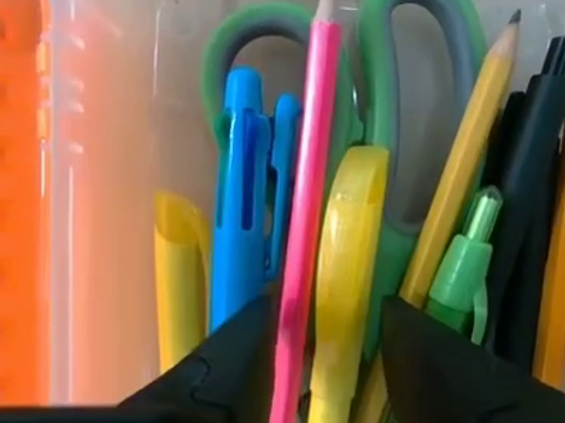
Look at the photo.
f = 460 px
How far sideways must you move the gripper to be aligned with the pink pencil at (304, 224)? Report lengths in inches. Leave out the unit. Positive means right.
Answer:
-0.3
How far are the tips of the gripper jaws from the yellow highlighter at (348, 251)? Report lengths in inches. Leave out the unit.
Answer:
0.8
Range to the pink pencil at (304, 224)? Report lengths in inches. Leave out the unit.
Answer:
4.0
